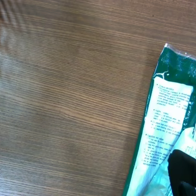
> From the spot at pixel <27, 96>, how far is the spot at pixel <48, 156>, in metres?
Roughly 0.085 m in a straight line.
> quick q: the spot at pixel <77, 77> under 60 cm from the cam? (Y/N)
Y
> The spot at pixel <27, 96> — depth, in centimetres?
The spot at pixel <27, 96> sits about 23.0 cm away.
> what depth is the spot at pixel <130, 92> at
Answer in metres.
0.251 m from the camera.
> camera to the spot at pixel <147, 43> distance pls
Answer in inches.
Roughly 10.3 in from the viewpoint.
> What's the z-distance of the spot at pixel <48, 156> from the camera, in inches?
Looks like 9.0 in.
